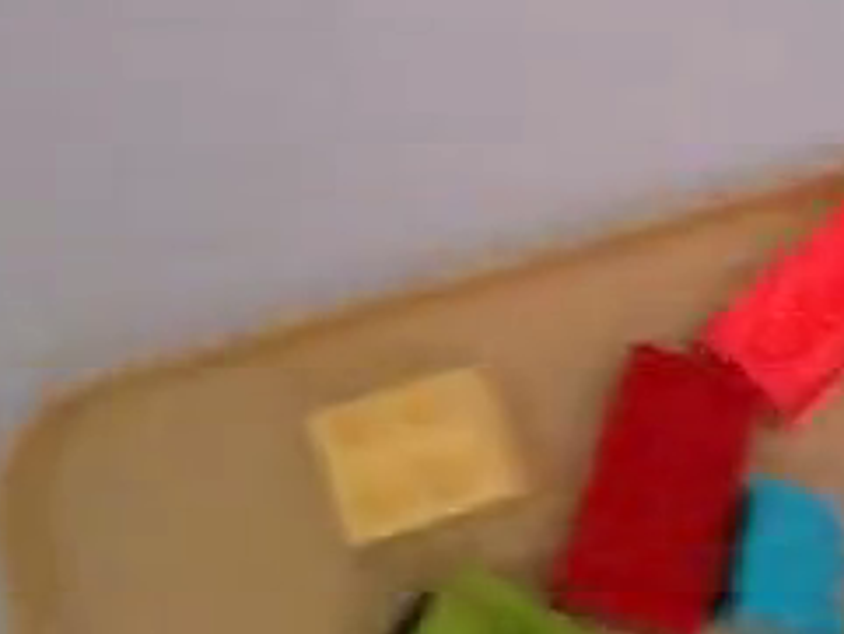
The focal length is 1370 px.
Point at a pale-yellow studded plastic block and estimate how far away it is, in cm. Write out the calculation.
Position in the image: (418, 450)
Edge pixels: (330, 482), (506, 424)
Span in pixels = √((506 − 330)² + (482 − 424)²) = 185 px
True span ≈ 4.3 cm
Distance = focal length × true span ÷ span in pixels = 1370 × 4.3 ÷ 185 = 31.8 cm
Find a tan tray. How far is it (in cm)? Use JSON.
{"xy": [201, 621], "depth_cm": 31.1}
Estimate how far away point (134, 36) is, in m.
0.359
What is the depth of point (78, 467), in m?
0.319
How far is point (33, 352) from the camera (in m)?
0.330
